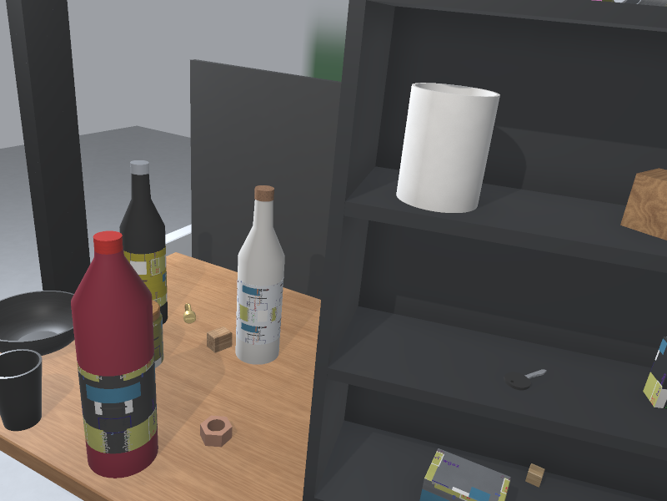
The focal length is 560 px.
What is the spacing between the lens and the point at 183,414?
0.820 meters

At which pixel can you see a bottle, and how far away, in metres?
(116, 362), 0.636 metres

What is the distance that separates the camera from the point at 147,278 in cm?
98.0

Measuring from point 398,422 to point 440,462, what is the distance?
11.0cm

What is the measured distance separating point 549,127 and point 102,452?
0.648 metres

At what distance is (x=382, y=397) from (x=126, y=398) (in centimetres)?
34.0

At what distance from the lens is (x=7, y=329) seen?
952mm

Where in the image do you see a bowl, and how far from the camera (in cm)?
(37, 321), 98.7 cm

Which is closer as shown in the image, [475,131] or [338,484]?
[475,131]

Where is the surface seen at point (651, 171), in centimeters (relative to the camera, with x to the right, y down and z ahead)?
(30.7, -7.6, 53.8)

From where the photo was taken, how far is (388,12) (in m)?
0.571

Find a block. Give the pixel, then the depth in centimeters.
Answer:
(534, 475), 73.0 centimeters

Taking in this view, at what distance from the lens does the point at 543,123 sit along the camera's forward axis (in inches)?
23.73

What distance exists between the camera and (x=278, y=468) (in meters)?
0.742

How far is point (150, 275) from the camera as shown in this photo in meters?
0.980

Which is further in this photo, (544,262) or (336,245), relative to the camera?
(544,262)

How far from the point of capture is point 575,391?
61.1 centimetres

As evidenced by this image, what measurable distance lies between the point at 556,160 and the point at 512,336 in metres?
0.226

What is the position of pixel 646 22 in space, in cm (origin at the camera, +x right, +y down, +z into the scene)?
(23.5, -17.1, 41.9)

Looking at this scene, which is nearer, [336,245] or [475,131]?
[475,131]
